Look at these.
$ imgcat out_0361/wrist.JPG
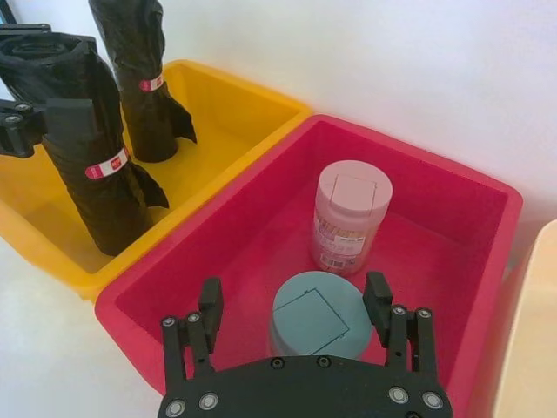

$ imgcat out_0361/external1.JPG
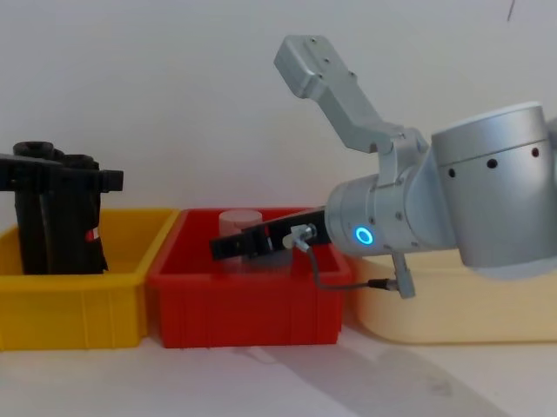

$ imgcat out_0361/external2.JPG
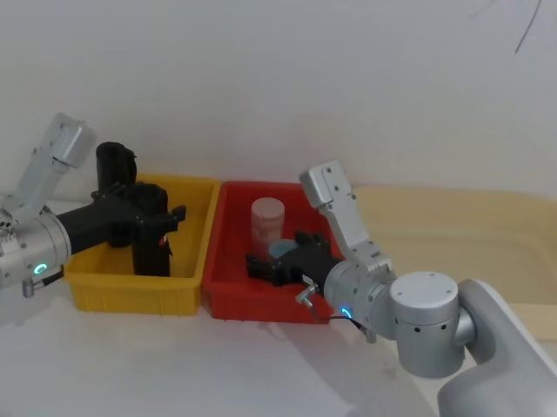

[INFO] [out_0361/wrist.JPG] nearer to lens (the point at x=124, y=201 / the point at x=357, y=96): point at x=124, y=201
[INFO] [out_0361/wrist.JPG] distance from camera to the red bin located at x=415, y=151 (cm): 28.1
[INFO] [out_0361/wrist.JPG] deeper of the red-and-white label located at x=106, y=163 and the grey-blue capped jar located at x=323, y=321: red-and-white label
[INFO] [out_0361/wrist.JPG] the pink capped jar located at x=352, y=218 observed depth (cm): 22.0
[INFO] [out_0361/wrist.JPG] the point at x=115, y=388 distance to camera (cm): 21.8
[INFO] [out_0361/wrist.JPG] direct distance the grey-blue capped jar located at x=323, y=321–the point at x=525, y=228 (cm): 22.4
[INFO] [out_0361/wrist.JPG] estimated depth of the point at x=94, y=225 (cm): 25.0
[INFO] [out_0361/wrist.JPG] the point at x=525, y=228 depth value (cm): 27.5
